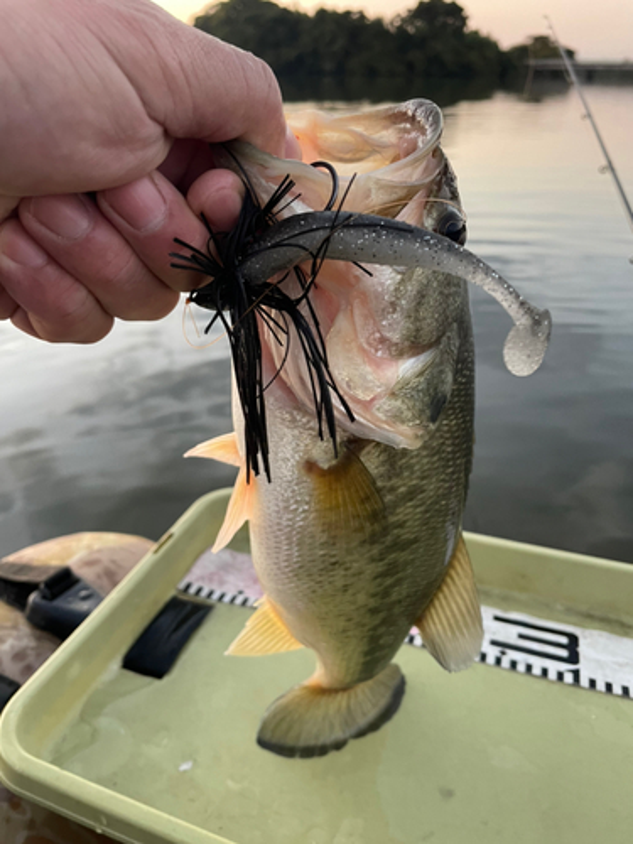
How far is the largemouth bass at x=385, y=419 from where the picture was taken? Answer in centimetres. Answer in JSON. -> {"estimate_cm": 32.2}
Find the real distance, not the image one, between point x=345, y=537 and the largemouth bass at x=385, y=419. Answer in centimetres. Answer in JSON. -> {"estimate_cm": 6.0}
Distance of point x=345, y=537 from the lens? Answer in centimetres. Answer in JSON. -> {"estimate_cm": 35.1}
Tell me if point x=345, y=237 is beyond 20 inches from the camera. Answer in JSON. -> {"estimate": false}
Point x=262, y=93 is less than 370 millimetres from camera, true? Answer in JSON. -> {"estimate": true}
